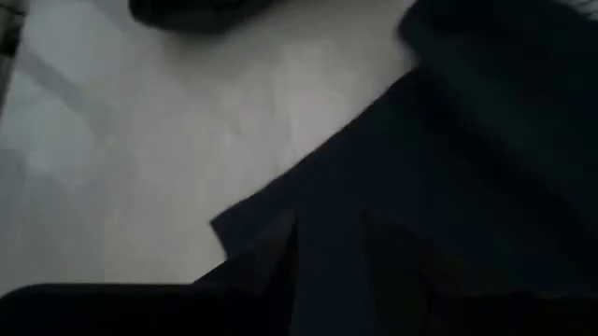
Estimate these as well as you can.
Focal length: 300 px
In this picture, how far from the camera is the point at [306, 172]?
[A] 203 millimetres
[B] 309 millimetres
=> [A]
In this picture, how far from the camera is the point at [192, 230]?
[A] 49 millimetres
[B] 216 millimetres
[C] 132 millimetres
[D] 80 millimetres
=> [B]
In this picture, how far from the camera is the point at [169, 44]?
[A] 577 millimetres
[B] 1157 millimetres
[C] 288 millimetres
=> [C]
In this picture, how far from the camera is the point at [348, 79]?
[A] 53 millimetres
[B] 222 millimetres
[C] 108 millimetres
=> [B]
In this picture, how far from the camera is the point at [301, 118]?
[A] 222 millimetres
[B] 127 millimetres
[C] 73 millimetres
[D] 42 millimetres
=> [A]
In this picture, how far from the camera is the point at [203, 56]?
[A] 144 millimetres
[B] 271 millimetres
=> [B]
